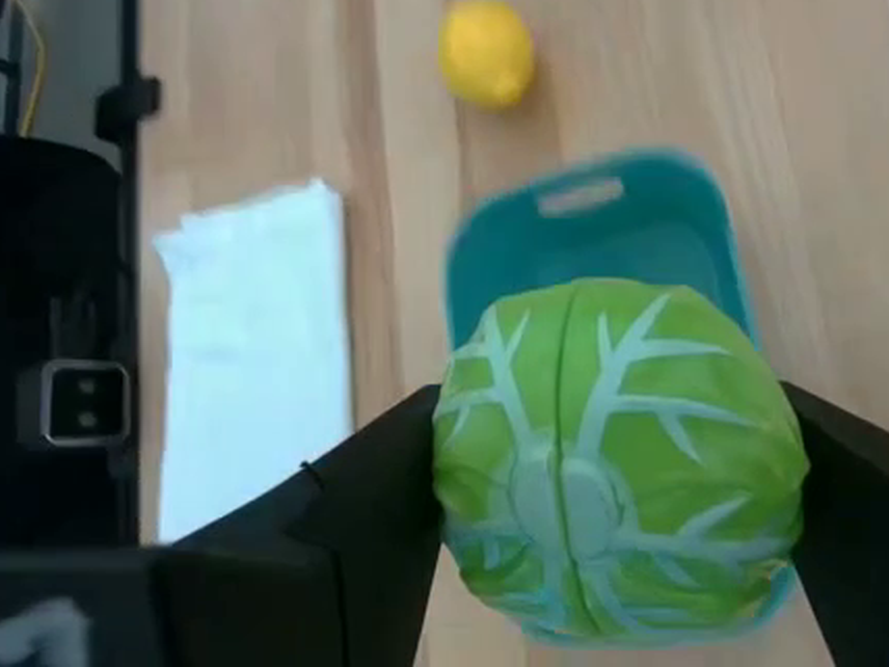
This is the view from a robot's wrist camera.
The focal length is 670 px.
1. is the lemon at pixel (x=485, y=34) thinner than 2.1 cm across
no
